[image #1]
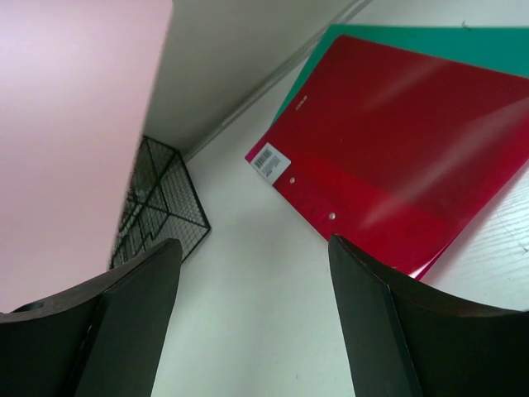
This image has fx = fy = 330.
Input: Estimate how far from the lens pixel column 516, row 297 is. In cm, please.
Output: about 25.7 centimeters
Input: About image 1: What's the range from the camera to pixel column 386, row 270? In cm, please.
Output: about 9.8 centimeters
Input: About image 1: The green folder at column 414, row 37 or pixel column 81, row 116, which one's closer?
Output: pixel column 81, row 116
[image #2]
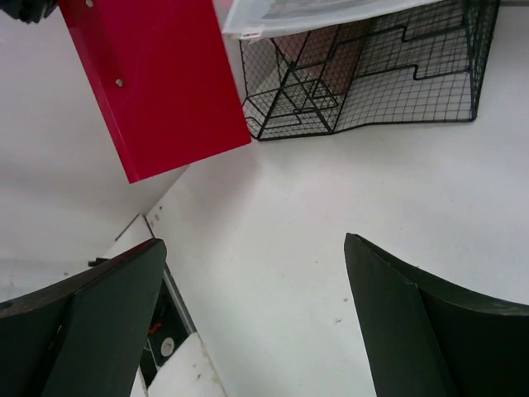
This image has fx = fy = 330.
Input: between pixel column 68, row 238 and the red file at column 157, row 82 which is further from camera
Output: pixel column 68, row 238
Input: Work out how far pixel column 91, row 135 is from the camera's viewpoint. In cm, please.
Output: about 69.1 centimeters
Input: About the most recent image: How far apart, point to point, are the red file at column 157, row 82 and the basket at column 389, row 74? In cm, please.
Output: about 39.4 centimeters
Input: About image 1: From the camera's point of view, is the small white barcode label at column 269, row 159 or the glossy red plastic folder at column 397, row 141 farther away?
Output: the small white barcode label
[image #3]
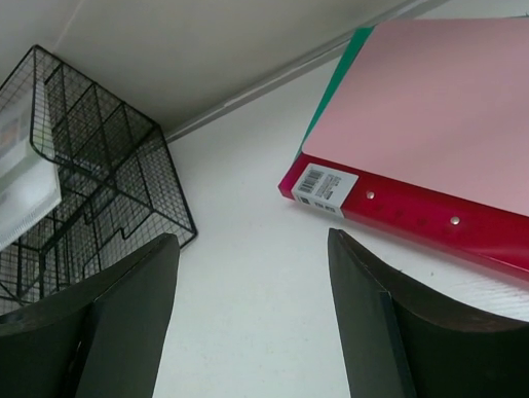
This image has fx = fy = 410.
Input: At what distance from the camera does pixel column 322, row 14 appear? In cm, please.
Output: about 56.0 centimeters
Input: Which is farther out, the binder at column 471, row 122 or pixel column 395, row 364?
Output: the binder at column 471, row 122
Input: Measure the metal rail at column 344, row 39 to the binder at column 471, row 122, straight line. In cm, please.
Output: about 25.1 centimeters
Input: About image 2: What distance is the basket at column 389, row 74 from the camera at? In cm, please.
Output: about 56.0 centimeters
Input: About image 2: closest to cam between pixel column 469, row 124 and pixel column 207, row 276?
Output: pixel column 469, row 124
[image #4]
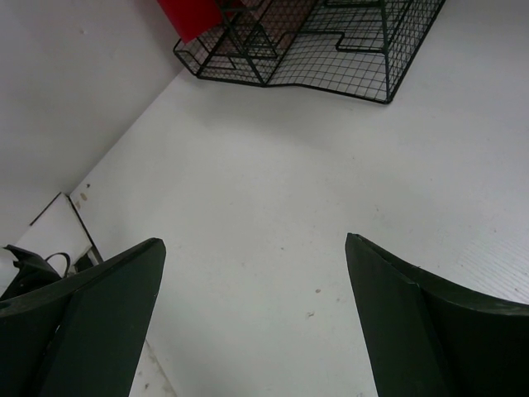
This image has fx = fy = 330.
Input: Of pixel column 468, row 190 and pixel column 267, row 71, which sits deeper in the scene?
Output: pixel column 267, row 71
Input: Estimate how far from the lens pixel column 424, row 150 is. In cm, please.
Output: about 38.3 centimeters
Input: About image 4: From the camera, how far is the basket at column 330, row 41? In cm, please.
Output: about 52.7 centimeters
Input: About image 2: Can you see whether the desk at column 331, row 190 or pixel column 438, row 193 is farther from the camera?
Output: the desk at column 331, row 190
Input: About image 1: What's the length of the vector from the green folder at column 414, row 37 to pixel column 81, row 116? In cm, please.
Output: about 37.5 centimeters
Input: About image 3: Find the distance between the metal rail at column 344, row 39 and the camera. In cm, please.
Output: about 57.0 centimeters
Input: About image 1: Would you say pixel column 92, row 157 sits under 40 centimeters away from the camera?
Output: yes
